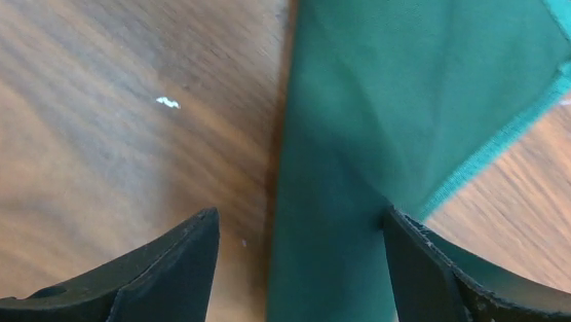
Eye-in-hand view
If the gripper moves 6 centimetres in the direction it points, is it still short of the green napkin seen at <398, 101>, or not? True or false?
false
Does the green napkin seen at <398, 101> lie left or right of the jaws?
right
